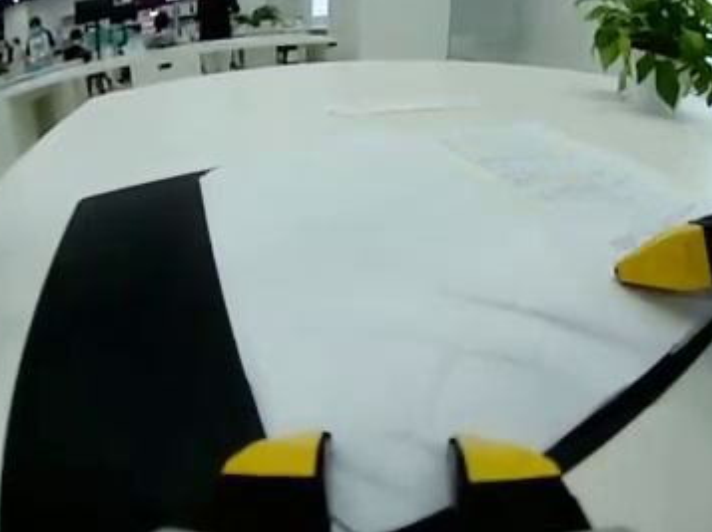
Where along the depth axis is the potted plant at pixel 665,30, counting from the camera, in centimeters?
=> About 57cm
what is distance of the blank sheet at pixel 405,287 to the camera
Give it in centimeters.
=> About 19cm
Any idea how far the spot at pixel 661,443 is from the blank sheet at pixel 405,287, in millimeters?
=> About 128mm
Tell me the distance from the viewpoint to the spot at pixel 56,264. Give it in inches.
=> About 8in
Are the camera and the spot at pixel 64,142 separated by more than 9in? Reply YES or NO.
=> YES
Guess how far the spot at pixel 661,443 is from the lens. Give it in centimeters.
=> About 11cm
